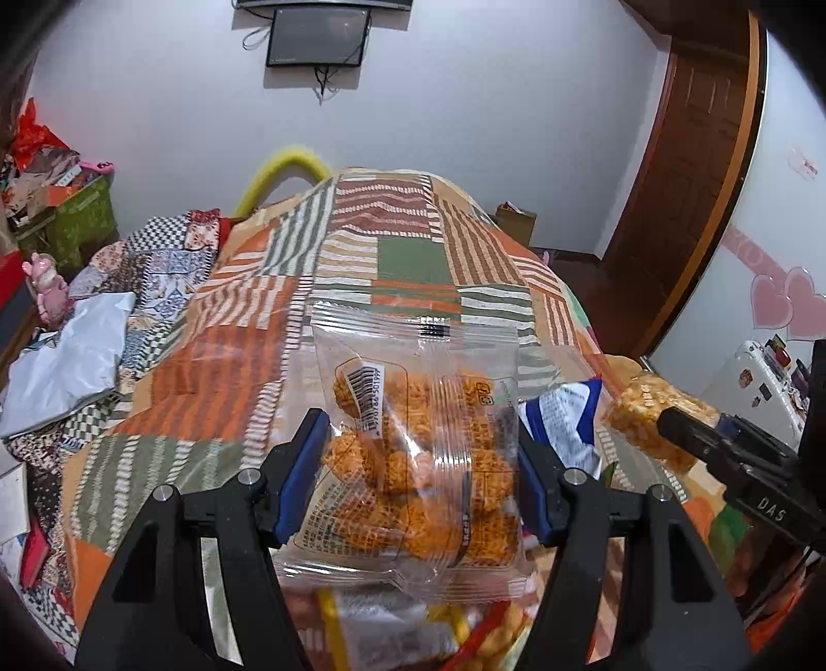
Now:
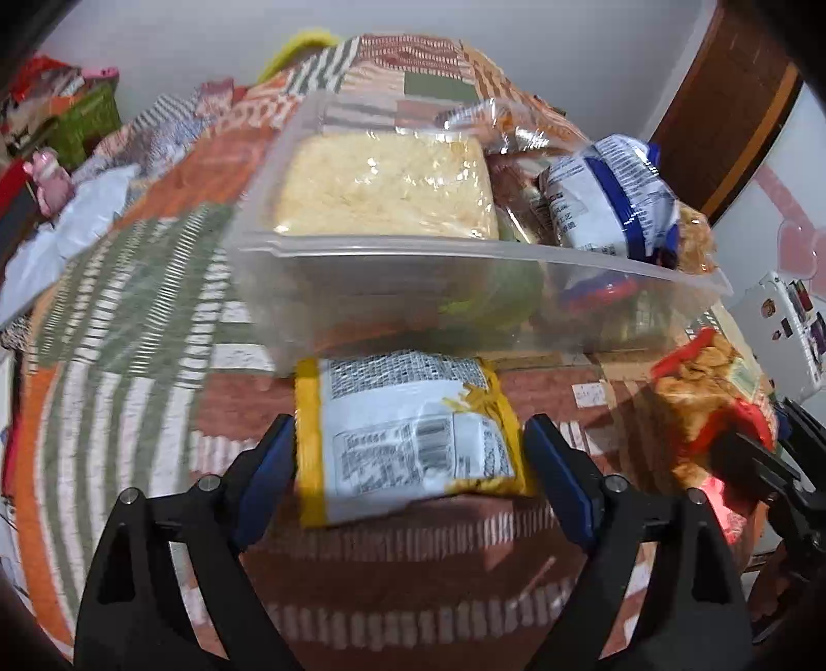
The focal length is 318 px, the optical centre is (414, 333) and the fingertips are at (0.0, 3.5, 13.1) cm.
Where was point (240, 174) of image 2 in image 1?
[239, 395]
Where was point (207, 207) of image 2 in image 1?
[219, 442]
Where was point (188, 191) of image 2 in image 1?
[194, 404]
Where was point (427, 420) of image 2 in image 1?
[405, 630]
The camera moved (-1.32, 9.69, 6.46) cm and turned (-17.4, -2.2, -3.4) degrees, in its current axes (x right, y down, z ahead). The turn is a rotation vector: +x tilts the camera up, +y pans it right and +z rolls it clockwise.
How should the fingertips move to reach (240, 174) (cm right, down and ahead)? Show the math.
In image 1: (239, 395)
Lens distortion: too large to triangulate
Depth ≈ 20.8 cm
Right of the camera ≈ -14.2 cm
Down from the camera ≈ -13.0 cm
From the fingertips = (right, down, depth) - fingertips = (-14.2, -13.0, 20.8) - (0.0, 3.5, 13.1) = (-14.2, -16.5, 7.7) cm
If I closed now, would that point be between the fingertips? no
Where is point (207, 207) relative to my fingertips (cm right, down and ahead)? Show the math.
In image 1: (219, 442)
Lens distortion: too large to triangulate
Depth ≈ 17.0 cm
Right of the camera ≈ -14.0 cm
Down from the camera ≈ -8.6 cm
From the fingertips = (right, down, depth) - fingertips = (-14.0, -8.6, 17.0) - (0.0, 3.5, 13.1) = (-14.0, -12.1, 3.9) cm
If I closed now, would that point be between the fingertips? no
